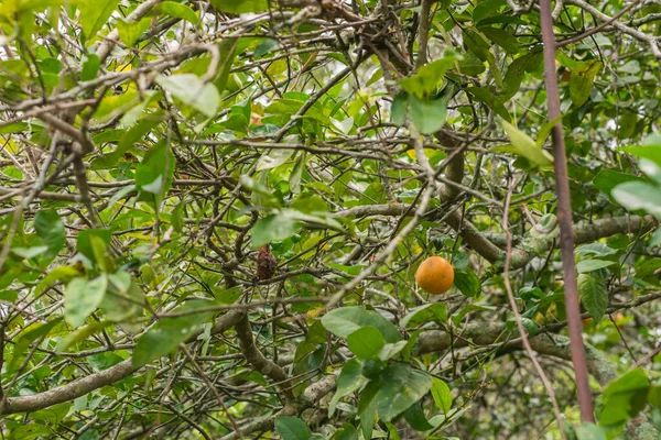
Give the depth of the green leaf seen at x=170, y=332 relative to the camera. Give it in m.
1.23 meters.

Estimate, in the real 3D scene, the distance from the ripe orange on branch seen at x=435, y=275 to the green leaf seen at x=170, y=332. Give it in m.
0.60 meters.

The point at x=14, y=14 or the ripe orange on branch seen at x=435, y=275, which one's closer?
The point at x=14, y=14.

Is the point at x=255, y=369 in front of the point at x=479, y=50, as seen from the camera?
No.

